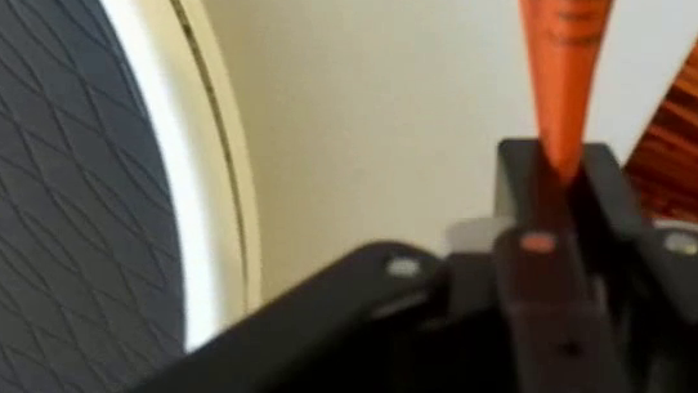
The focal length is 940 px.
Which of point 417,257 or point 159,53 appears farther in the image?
point 159,53

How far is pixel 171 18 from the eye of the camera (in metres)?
0.216

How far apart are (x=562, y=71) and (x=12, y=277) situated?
168 millimetres

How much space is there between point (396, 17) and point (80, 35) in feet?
0.255

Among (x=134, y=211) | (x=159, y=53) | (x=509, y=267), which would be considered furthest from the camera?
(x=134, y=211)

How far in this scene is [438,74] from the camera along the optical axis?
0.247m

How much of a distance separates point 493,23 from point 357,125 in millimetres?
45

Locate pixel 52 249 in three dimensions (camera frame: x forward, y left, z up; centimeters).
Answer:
(24.9, 7.6, -1.3)

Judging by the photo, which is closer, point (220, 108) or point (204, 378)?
point (204, 378)

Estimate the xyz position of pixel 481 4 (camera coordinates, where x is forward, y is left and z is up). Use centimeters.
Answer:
(23.8, -3.4, 4.9)

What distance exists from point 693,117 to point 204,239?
0.249m

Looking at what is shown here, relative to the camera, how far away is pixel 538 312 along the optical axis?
0.346 feet

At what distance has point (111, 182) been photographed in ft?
0.787

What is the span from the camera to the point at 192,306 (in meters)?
0.251

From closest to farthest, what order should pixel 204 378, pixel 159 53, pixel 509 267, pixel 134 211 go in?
1. pixel 204 378
2. pixel 509 267
3. pixel 159 53
4. pixel 134 211

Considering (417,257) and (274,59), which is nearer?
(417,257)

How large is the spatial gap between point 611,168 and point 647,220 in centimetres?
1.8

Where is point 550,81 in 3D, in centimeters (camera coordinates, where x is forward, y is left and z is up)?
(14.5, -3.1, 1.8)

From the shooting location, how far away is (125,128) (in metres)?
0.234

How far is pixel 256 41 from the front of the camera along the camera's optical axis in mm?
242

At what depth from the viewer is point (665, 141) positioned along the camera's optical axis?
40.3 cm

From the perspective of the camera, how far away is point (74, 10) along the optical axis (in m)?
0.221

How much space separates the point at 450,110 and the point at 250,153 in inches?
2.17
